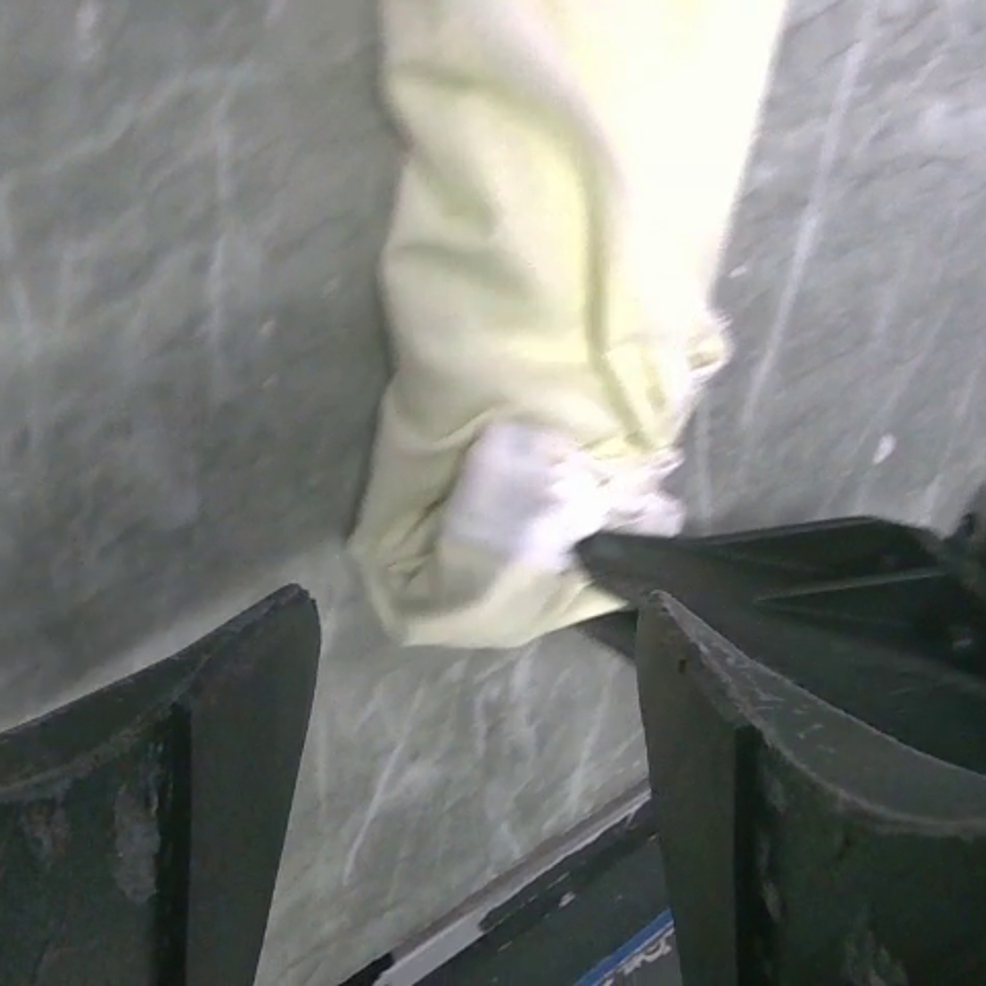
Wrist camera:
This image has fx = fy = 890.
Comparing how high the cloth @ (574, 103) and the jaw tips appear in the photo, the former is higher.
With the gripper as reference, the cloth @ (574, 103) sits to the right.
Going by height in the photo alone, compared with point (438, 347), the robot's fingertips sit lower.
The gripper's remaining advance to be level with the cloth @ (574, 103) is 6 centimeters.
